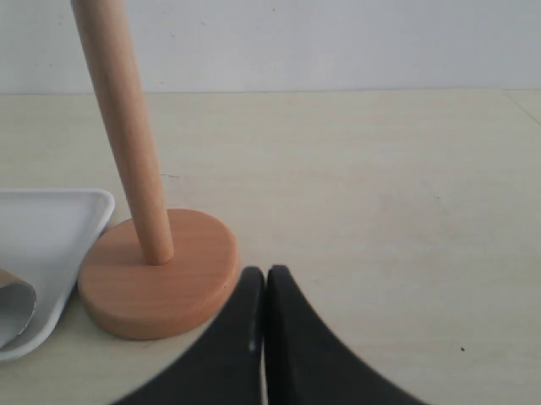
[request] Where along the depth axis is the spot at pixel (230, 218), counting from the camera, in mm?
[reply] 403 mm
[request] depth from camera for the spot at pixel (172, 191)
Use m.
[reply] 0.445 m
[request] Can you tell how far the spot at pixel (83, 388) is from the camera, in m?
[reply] 0.269 m
